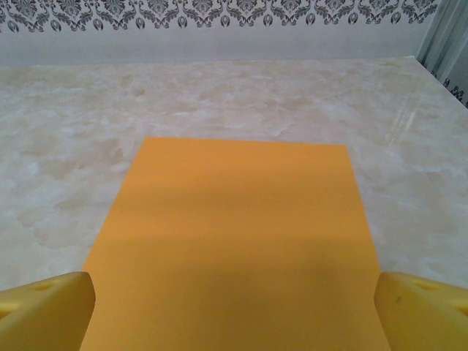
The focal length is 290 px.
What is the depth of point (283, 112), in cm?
31.3
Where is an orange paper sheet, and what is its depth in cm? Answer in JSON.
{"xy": [232, 245], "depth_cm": 20.0}
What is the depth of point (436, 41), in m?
0.411
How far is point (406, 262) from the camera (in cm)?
18.9
